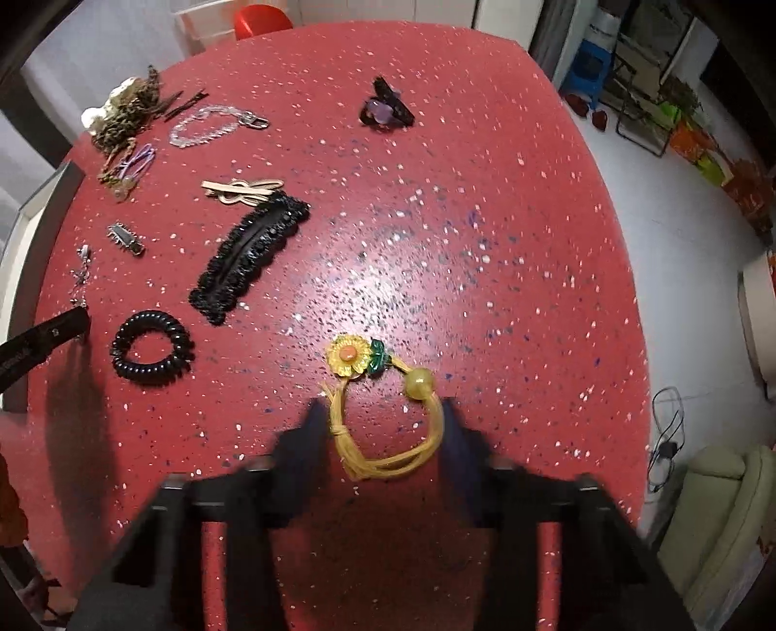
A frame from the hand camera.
Am I right that the sunflower is wider than 2 inches? True or false?
Answer:
False
If I'm looking through this camera, how far away is the yellow bead at (418, 382)? A rough figure will do. Reply in plain English.
Answer:
It's roughly 5 inches from the lens.
